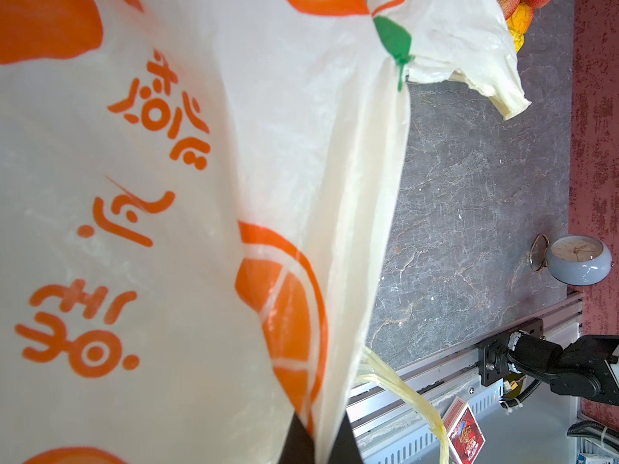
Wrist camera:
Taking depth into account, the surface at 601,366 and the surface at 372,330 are 30.0 cm apart.
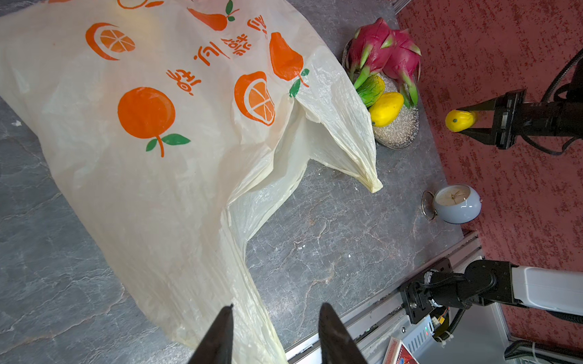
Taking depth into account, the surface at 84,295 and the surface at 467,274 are 56.1 cm apart.
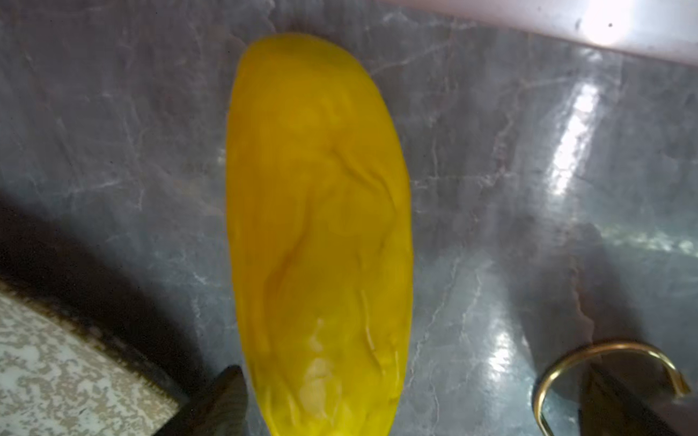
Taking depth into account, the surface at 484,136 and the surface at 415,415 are 12.0 cm apart.
